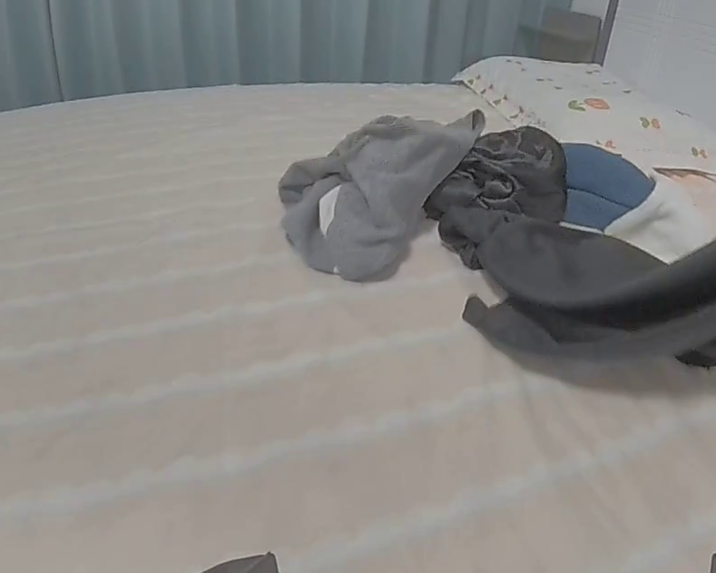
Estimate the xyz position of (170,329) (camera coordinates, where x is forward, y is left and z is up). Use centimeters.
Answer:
(39.9, 15.9, -3.3)

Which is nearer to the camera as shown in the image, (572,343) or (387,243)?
(572,343)

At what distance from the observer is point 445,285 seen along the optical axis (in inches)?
17.64

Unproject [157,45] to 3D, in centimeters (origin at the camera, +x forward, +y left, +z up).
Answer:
(141.4, 65.5, 74.5)

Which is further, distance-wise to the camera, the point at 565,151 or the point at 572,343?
the point at 565,151

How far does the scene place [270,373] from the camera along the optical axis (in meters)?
0.355

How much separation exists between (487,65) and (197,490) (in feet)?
4.017

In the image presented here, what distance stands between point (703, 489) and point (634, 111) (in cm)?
77.2

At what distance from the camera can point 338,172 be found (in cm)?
55.4

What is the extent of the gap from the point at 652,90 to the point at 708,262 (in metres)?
1.066

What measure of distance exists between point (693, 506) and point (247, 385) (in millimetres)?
324

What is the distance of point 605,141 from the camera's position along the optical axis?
73.7cm

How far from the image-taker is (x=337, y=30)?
4.753 feet

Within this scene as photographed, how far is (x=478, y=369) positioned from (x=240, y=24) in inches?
57.15

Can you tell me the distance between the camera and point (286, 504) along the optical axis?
0.266 metres

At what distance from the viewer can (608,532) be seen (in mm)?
229

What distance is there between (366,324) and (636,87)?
3.767 feet

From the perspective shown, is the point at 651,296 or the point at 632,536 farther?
the point at 651,296

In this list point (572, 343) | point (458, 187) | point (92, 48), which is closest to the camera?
point (572, 343)

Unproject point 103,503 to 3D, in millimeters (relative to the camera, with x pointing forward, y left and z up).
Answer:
(267, 163, -126)

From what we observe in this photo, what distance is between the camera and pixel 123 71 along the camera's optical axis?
4.728 feet

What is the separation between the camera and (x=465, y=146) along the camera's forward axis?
0.543 m

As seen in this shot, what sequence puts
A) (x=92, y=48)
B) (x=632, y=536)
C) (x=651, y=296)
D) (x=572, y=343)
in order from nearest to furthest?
(x=632, y=536), (x=651, y=296), (x=572, y=343), (x=92, y=48)
